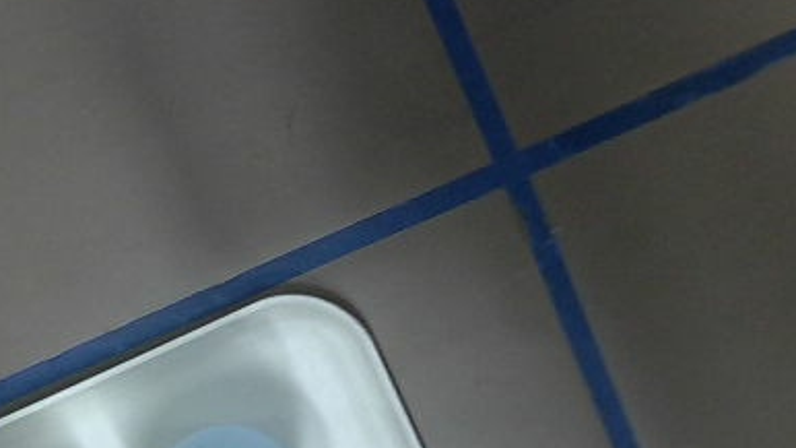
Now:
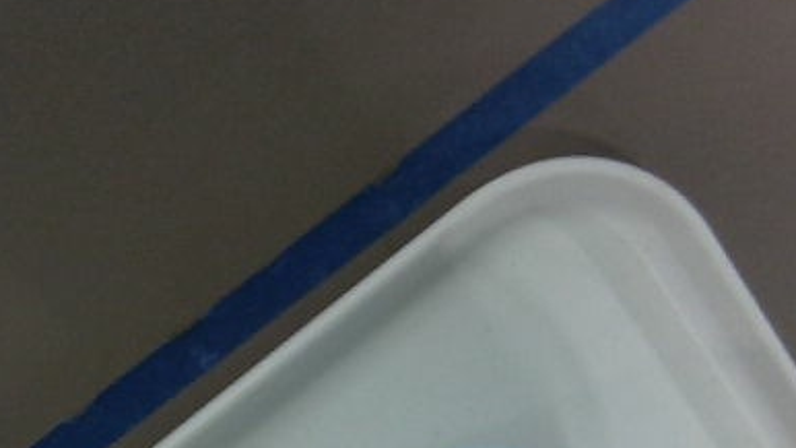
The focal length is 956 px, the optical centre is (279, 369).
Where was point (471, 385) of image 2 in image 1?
[248, 395]
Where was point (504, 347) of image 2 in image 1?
[268, 381]
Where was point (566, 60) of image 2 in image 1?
[327, 248]
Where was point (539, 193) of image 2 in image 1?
[296, 308]
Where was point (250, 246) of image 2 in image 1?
[152, 299]
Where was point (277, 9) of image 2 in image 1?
[189, 192]
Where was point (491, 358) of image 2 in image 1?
[261, 384]
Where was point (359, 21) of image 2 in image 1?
[228, 206]
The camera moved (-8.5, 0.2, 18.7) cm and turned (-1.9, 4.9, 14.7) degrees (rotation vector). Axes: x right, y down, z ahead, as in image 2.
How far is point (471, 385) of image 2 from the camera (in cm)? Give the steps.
Same point in image 1: (248, 395)
Lens distortion: small
Corrected for the turn = (248, 395) rotated by (1.9, -4.9, -14.7) degrees = (170, 381)
Disparity in x = 170 - 471 = -301 px
Pixels from centre = 170 - 279 = -109 px
Depth = (focal length * move right - pixels from centre * move ahead) / disparity = (956 * (-8.5) - (-109) * 18.7) / (-301) = (-8126 - (-2038.3)) / (-301) = -6087.7 / (-301) = 20.2 cm
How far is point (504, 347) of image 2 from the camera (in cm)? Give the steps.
Same point in image 1: (268, 381)
Lens distortion: small
Corrected for the turn = (268, 381) rotated by (1.9, -4.9, -14.7) degrees = (186, 362)
Disparity in x = 186 - 504 = -318 px
Pixels from centre = 186 - 279 = -93 px
Depth = (focal length * move right - pixels from centre * move ahead) / disparity = (956 * (-8.5) - (-93) * 18.7) / (-318) = (-8126 - (-1739.1)) / (-318) = -6386.9 / (-318) = 20.1 cm
